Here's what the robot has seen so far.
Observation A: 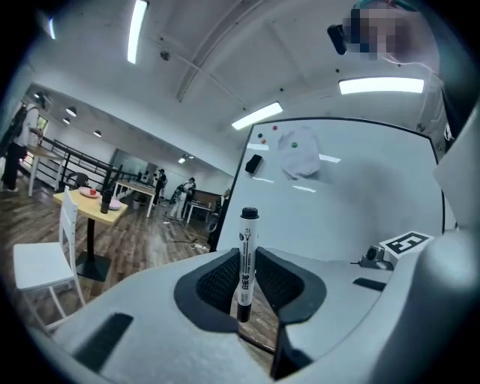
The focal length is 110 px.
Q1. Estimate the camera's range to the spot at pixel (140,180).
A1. 3.50m.

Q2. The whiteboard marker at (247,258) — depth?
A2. 0.10m.

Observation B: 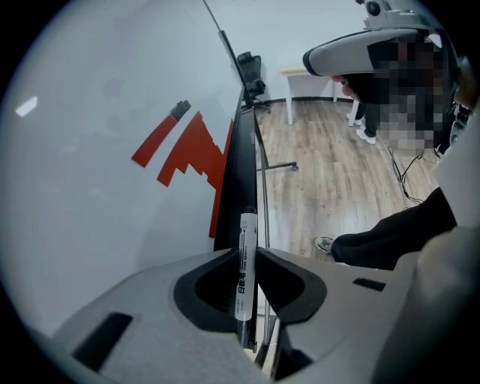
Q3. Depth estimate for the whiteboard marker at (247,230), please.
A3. 0.10m.

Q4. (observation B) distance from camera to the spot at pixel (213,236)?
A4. 0.12m.

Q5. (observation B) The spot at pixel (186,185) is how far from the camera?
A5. 0.10m.

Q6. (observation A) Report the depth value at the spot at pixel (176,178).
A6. 4.17m.

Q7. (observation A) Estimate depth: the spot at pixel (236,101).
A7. 2.15m.

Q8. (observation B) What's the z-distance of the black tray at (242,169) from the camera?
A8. 0.17m.

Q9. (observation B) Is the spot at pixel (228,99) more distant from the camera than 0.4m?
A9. No.

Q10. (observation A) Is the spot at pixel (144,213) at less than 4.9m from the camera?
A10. Yes.

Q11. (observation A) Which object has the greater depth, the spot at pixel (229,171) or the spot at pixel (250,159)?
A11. The spot at pixel (229,171).

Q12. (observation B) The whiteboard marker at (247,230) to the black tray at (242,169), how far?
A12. 0.09m.

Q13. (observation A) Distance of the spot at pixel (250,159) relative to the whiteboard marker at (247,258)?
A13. 0.58m.

